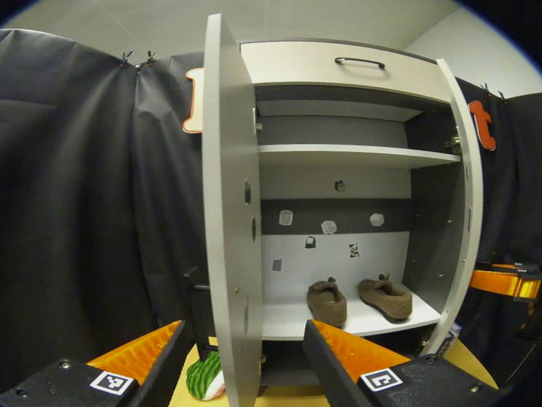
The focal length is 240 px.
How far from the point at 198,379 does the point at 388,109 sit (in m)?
1.011

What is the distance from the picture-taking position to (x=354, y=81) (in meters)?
0.392

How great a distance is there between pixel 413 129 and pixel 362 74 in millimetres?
335

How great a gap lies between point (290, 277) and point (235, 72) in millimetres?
650

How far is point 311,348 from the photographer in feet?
0.382

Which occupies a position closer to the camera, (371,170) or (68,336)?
(68,336)

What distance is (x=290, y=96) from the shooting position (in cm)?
47.6

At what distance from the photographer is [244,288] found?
24.6cm

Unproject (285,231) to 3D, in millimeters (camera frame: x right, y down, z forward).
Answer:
(45, 95, 701)

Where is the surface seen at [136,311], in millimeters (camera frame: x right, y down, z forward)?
(-475, 436, 650)

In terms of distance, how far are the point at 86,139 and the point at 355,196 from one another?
2.710 feet

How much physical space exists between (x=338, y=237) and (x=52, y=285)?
32.60 inches

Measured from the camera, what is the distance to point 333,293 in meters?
0.544

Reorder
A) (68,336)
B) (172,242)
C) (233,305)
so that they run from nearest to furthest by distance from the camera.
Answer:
1. (233,305)
2. (68,336)
3. (172,242)

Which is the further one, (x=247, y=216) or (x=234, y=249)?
(x=247, y=216)

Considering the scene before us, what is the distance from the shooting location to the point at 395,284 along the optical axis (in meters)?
0.678

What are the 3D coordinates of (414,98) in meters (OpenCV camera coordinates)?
(0.332, -0.276, 0.406)

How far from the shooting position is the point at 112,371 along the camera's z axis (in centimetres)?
5.6

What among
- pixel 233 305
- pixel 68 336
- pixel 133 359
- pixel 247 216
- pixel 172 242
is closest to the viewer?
pixel 133 359

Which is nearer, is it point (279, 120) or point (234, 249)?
point (234, 249)

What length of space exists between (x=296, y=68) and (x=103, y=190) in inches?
25.05

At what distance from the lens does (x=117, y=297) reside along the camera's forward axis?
57.5 cm

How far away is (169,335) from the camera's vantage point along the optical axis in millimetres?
109
